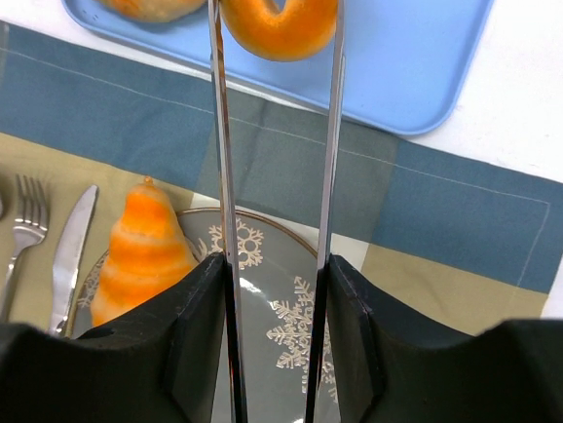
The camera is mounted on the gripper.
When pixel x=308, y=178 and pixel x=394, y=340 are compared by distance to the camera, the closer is pixel x=394, y=340.
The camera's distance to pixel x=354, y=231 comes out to 0.288 m.
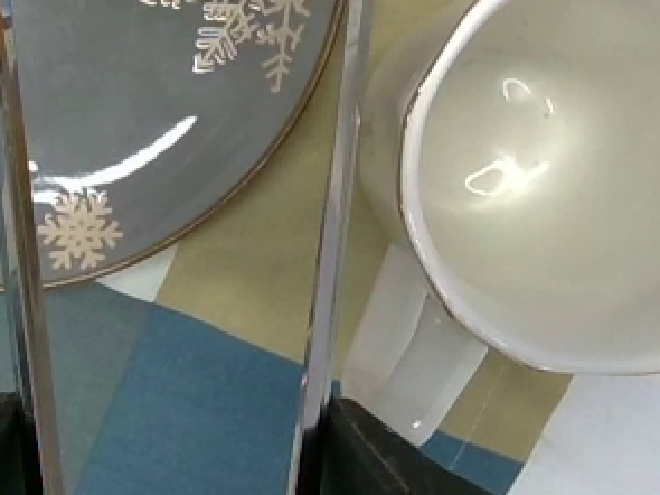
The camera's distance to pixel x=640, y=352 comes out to 0.189 m.
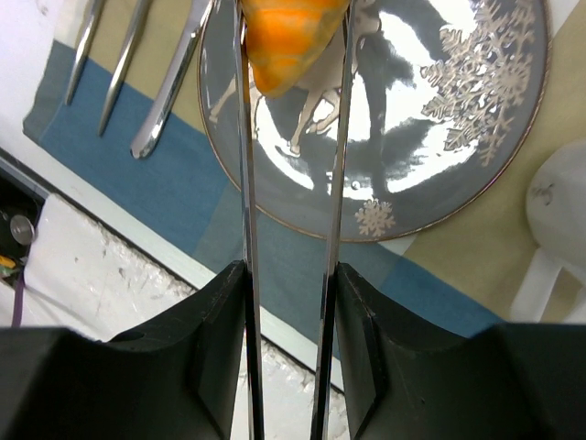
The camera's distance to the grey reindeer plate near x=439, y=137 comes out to 0.224 m.
